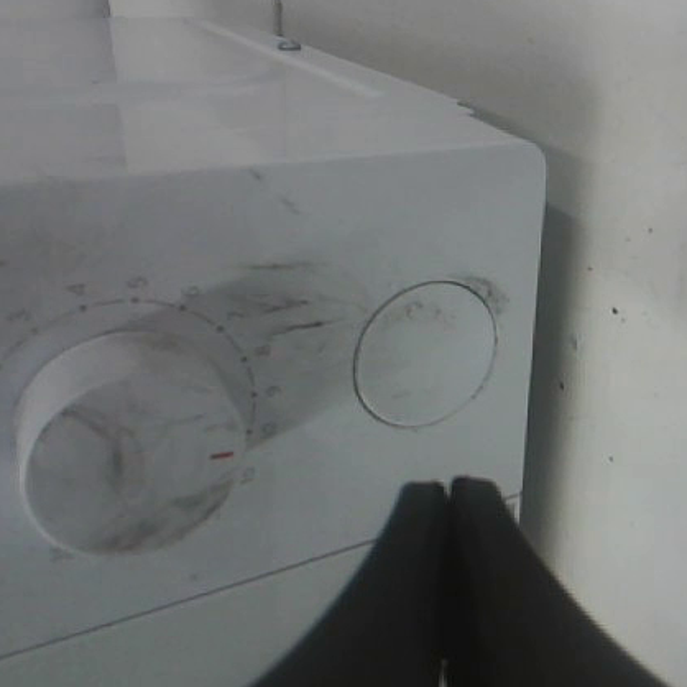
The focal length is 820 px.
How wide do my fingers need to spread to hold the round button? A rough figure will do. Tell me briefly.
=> Edge to edge, the round button spans 36 mm.
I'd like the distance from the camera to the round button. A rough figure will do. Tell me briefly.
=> Along the camera's viewing axis, the round button is 184 mm out.
